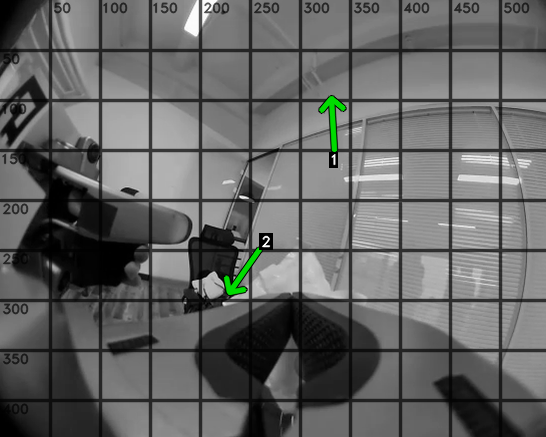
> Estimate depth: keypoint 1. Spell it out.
one hundred forty-seven centimetres
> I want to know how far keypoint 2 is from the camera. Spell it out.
one hundred forty-one centimetres
